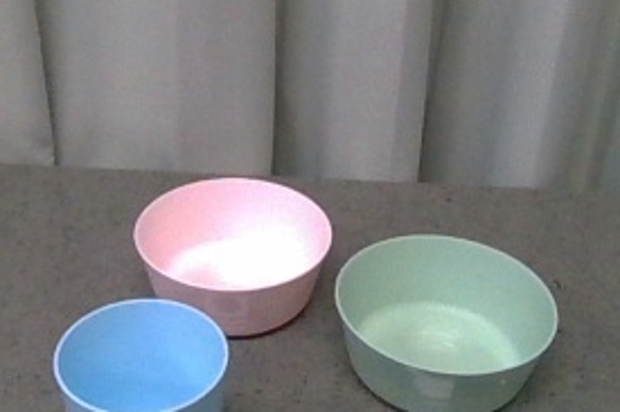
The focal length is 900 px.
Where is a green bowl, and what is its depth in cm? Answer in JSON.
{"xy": [452, 325], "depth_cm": 53.6}
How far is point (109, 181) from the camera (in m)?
0.695
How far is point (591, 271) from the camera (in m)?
0.595
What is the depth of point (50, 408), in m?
0.485
